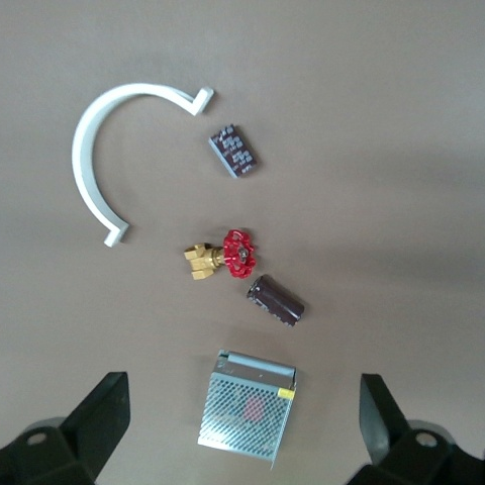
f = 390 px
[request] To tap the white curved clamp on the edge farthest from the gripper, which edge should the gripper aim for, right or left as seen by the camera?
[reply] left
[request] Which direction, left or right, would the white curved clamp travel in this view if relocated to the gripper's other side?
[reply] right
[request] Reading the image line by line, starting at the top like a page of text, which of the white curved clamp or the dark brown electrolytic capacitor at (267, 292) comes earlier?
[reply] the white curved clamp
